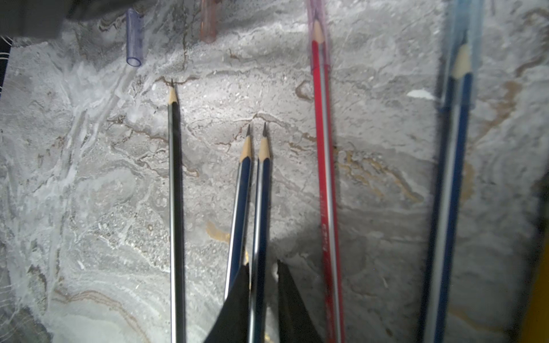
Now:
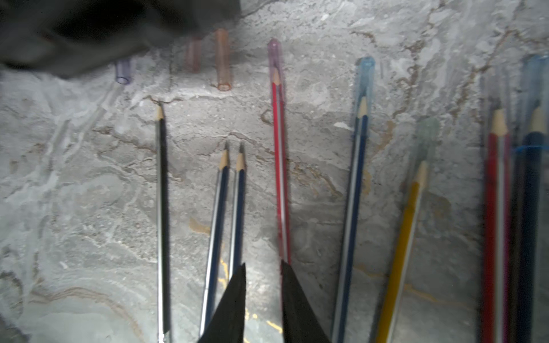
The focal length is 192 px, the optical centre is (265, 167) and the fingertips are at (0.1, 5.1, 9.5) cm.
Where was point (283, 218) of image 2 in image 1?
[329, 228]
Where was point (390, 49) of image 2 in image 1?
out of view
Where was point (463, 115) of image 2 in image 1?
out of view
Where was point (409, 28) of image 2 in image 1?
out of view
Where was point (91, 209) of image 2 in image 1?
[106, 206]
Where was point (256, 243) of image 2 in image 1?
[291, 259]
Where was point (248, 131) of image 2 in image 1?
[279, 111]
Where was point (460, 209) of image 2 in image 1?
out of view
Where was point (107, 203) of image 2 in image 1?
[120, 200]
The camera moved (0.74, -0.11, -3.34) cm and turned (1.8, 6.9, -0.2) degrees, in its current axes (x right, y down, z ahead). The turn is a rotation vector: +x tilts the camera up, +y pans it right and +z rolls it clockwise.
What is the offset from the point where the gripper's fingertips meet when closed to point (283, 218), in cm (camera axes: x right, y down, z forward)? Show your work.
In image 1: (329, 228)
Lens distortion: small
Without the rotation = (329, 228) rotated by (-1.8, -6.9, 0.2) degrees = (304, 233)
Shift in x = 304 - 283 = 21 px
Pixels from centre = 304 - 265 = 39 px
Depth = (focal length * move right - pixels from centre * move ahead) / shift = (192 * 0.74 - 39 * (-3.34)) / 21 = (142.08 - (-130.26)) / 21 = 272.34 / 21 = 13.0 cm
Right of the camera: about 1.2 cm
Down from the camera: about 3.2 cm
Offset = (right, down, depth) - fingertips = (1.2, 3.2, 13.0) - (0.1, 5.1, 9.5) = (1.1, -1.9, 3.5) cm
Would closing now pinch that exact spot? no
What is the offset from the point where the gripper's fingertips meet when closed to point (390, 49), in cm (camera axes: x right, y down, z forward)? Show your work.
In image 1: out of view, so can't triangulate
Depth: about 12.4 cm
Right of the camera: about 8.1 cm
Down from the camera: about -7.1 cm
Offset = (right, down, depth) - fingertips = (8.1, -7.1, 12.4) - (0.1, 5.1, 9.5) = (8.0, -12.2, 2.9) cm
Would closing now pinch that exact spot? no
